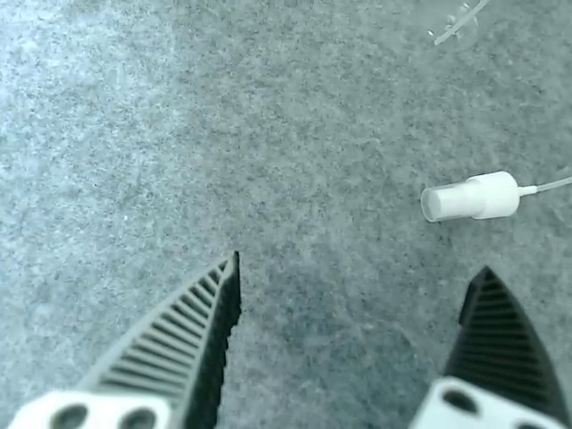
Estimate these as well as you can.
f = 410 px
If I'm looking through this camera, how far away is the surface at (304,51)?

23.5cm

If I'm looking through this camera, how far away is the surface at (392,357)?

20.3cm

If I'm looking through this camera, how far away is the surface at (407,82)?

24.2cm

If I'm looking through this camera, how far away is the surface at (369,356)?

20.1cm

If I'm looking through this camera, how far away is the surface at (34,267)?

18.3cm

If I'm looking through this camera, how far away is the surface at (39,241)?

18.6cm

